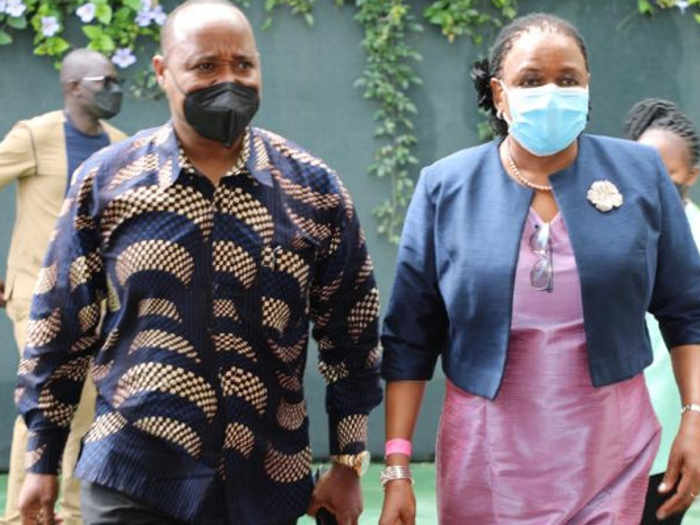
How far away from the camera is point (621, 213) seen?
4.06 meters

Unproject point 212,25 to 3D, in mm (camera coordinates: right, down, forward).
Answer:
(-340, -584, 3974)

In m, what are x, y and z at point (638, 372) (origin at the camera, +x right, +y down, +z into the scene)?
(0.72, 0.27, 4.02)

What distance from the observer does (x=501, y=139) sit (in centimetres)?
429

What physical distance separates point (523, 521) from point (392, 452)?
398 mm

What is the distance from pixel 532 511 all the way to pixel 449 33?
17.8 ft

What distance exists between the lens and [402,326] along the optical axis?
4.20 meters

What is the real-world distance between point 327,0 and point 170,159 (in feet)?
17.2

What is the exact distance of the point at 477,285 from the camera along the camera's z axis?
13.1 ft

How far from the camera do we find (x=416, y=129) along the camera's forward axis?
915 cm

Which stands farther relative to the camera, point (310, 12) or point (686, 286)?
point (310, 12)

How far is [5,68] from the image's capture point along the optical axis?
8879 millimetres

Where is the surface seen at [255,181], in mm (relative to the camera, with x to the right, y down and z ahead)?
(-236, -201, 4015)

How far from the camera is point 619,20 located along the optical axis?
9.26 m

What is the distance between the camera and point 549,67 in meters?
4.06

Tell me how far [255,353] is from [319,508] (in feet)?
1.55

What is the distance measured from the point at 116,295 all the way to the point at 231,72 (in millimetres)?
622

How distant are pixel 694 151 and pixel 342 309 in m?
1.67

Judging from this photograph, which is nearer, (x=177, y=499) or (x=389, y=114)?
(x=177, y=499)

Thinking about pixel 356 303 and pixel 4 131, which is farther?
pixel 4 131

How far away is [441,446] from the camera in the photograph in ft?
13.6
